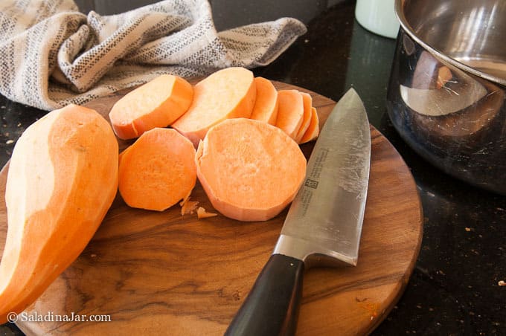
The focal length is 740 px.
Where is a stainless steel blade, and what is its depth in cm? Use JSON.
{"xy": [332, 189], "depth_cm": 51.5}
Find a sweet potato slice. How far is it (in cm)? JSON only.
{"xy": [249, 169], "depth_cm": 50.8}
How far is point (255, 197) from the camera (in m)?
0.50
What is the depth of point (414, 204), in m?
0.52
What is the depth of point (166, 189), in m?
0.52
